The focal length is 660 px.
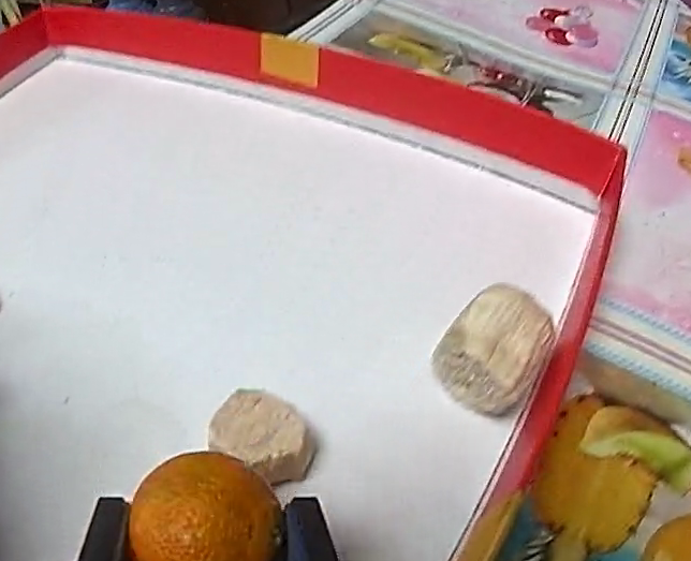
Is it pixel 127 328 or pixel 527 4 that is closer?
pixel 127 328

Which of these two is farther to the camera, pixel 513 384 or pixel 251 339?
pixel 251 339

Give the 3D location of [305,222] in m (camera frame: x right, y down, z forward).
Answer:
(-0.012, -0.018, 0.202)

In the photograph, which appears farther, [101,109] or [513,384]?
[101,109]

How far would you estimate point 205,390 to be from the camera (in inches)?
6.31

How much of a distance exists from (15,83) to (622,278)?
0.868 feet

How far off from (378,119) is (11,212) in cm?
13.3

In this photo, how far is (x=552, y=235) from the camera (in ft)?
0.66

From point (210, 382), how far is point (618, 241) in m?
0.14

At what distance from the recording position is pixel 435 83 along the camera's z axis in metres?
0.21

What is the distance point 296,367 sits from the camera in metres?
0.17

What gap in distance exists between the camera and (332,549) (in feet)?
0.31

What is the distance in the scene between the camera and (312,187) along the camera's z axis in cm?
21.4

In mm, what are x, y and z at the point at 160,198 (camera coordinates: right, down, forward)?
(-60, -27, 210)

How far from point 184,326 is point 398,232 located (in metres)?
0.07

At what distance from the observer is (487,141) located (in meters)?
0.22

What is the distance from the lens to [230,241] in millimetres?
196

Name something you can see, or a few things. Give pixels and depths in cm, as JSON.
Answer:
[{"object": "orange", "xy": [206, 551], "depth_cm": 9.6}]
